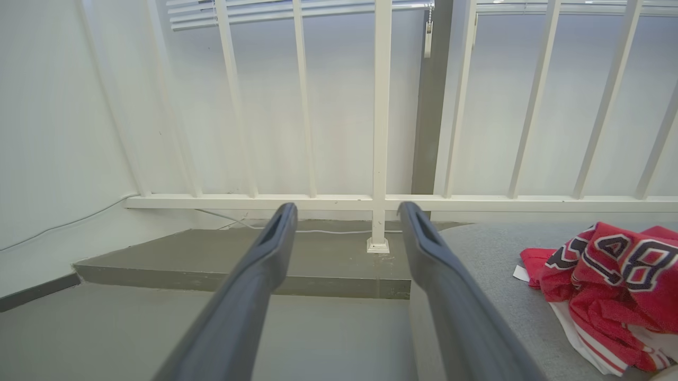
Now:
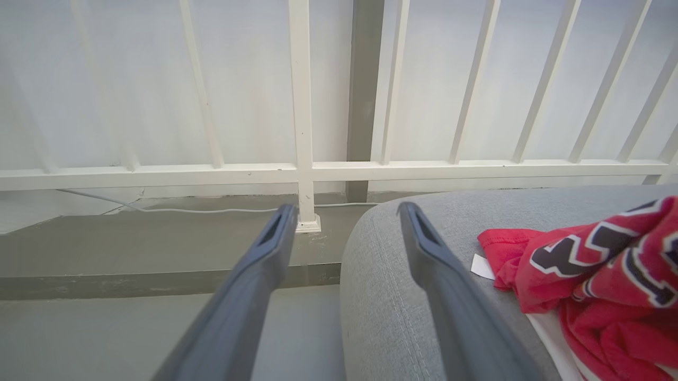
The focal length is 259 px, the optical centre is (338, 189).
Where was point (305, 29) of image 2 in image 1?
[385, 97]
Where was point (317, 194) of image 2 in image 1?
[387, 222]
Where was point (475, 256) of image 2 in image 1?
[517, 266]
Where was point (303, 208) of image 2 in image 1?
[375, 232]
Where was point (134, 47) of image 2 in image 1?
[253, 107]
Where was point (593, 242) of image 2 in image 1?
[571, 247]
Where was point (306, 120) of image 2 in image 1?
[382, 162]
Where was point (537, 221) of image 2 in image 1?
hidden
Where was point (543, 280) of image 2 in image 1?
[549, 272]
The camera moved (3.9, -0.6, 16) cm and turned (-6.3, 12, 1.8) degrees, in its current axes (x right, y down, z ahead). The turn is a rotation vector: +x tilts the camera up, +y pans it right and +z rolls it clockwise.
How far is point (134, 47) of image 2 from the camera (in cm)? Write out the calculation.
In image 1: (253, 107)
Lens distortion: too large to triangulate
Estimated depth ≈ 68.9 cm
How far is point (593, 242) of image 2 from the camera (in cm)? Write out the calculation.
In image 1: (571, 247)
Lens distortion: too large to triangulate
Estimated depth ≈ 12.9 cm
